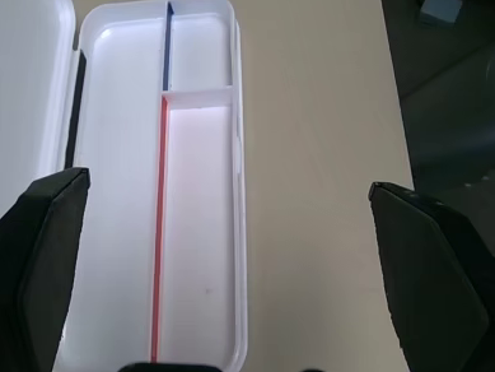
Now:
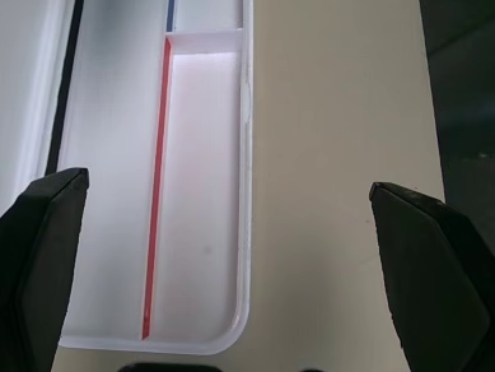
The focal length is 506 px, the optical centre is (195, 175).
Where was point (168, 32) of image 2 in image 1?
[164, 91]
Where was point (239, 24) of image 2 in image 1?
[229, 82]
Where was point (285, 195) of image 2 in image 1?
[277, 238]
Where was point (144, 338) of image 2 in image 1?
out of view
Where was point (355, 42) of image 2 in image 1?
[335, 95]
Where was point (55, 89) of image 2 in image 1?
[62, 147]
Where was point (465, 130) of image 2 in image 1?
[448, 162]
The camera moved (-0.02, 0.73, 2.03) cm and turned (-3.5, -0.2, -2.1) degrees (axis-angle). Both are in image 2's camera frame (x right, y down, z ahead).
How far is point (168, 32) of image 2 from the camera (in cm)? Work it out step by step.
Same point in image 1: (164, 91)
Lens distortion: small
Corrected for the turn = (164, 91) rotated by (3.5, 0.2, 2.1) degrees = (169, 58)
Parallax in y = 58 - 32 = 26 px
Pixels from centre = 58 - 175 = -117 px
Depth = (focal length * move down - pixels from centre * move ahead) / parallax = (506 * 0.73 - (-117) * 2.03) / 26 = (369.38 - (-237.51)) / 26 = 606.89 / 26 = 23.3 cm
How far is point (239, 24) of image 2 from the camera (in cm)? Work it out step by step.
Same point in image 1: (229, 82)
Lens distortion: small
Corrected for the turn = (229, 82) rotated by (3.5, 0.2, 2.1) degrees = (235, 51)
Parallax in y = 51 - 24 = 27 px
Pixels from centre = 51 - 175 = -124 px
Depth = (focal length * move down - pixels from centre * move ahead) / parallax = (506 * 0.73 - (-124) * 2.03) / 27 = (369.38 - (-251.72)) / 27 = 621.1 / 27 = 23.0 cm
